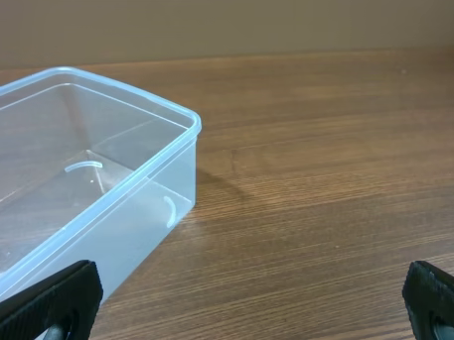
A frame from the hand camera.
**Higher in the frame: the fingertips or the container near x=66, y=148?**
the container near x=66, y=148

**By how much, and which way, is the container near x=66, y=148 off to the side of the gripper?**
left: 21 cm

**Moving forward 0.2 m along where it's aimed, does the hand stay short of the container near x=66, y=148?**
yes

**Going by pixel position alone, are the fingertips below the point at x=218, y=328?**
no

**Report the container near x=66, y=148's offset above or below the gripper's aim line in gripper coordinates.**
down: 7 cm

